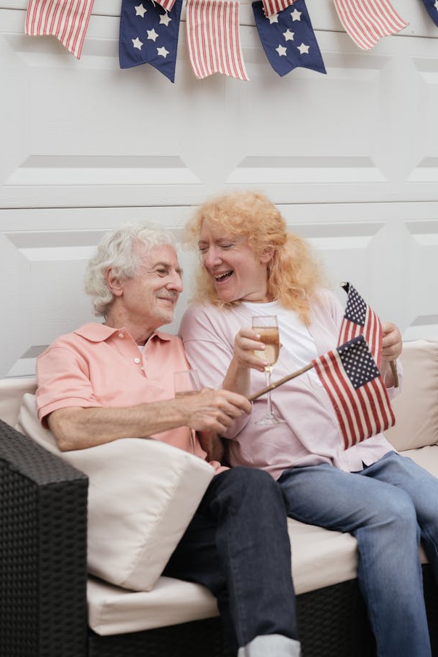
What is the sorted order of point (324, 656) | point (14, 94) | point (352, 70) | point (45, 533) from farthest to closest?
1. point (352, 70)
2. point (14, 94)
3. point (324, 656)
4. point (45, 533)

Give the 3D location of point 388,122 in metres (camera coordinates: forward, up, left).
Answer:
(3.51, 0.73, -0.60)

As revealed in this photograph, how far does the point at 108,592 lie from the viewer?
2120 mm

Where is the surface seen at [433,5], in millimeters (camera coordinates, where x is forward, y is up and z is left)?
(3468, 1137, -753)

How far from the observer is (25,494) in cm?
205

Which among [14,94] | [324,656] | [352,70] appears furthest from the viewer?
[352,70]

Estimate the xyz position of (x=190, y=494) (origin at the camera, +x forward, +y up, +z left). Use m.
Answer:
(2.13, -0.36, 0.06)

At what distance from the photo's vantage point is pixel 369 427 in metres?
2.55

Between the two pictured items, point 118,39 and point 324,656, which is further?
point 118,39

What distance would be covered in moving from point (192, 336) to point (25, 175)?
69 cm

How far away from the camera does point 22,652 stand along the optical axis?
6.94ft

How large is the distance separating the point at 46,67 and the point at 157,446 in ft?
4.32

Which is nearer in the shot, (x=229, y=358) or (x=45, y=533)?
(x=45, y=533)

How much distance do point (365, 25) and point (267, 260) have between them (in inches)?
38.3

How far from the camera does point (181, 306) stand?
3.20 m

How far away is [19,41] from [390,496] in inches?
64.8

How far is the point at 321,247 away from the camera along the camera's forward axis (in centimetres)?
343

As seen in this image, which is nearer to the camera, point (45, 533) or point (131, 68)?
point (45, 533)

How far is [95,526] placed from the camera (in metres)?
2.23

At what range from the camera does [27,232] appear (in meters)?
2.94

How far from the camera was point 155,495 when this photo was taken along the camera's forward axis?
212 cm

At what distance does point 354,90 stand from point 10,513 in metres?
2.00

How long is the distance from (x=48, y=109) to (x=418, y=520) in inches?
61.9
